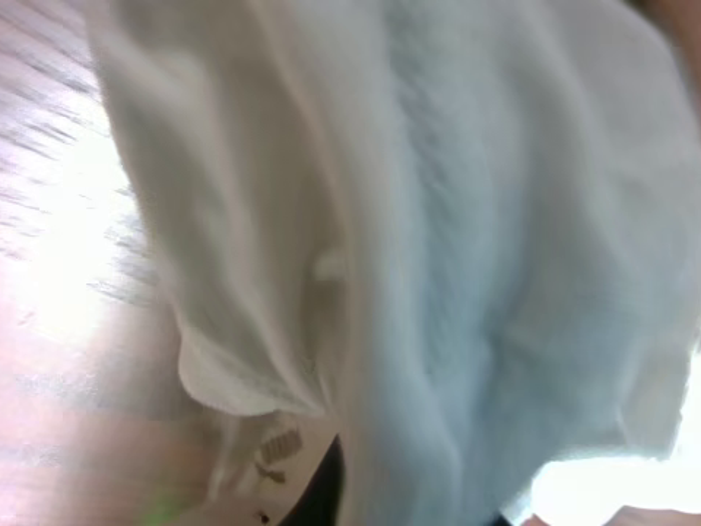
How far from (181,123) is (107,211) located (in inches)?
1.21

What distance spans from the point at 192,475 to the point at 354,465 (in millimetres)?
151

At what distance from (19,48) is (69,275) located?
5.6 centimetres

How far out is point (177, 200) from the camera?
0.124 metres

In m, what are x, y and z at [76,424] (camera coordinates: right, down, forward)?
(-0.089, 0.053, 0.163)

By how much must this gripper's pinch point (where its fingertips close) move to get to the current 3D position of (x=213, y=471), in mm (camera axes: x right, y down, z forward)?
(-62, 49, 100)

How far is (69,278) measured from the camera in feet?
0.436

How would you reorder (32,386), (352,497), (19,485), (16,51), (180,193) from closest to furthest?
(352,497)
(16,51)
(180,193)
(32,386)
(19,485)

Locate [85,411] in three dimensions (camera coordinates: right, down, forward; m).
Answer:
(-0.085, 0.048, 0.161)

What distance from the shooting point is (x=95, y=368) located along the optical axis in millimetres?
152

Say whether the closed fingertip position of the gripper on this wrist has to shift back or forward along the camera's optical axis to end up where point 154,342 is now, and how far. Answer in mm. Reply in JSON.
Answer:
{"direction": "forward", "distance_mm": 57}

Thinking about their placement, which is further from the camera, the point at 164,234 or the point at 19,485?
the point at 19,485

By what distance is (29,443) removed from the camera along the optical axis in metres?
0.164

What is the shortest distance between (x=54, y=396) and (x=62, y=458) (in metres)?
0.031

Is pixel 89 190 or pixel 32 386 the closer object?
pixel 89 190

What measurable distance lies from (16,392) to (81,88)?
9.7 centimetres

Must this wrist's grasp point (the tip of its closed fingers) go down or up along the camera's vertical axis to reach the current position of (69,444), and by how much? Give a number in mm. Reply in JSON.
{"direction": "down", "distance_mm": 28}

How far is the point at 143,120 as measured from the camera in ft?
0.373

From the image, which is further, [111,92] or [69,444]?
[69,444]

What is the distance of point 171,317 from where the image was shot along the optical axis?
14.8 cm

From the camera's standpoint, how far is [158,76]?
0.109m

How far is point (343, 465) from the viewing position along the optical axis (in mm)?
68

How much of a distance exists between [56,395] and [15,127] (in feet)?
0.281

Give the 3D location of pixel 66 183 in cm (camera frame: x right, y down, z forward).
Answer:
(-6.7, -1.9, 11.8)

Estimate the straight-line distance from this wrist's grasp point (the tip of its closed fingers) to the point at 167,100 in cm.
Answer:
8.8

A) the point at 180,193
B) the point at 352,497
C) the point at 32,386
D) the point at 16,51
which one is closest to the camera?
the point at 352,497

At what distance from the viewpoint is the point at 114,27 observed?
10.2 cm
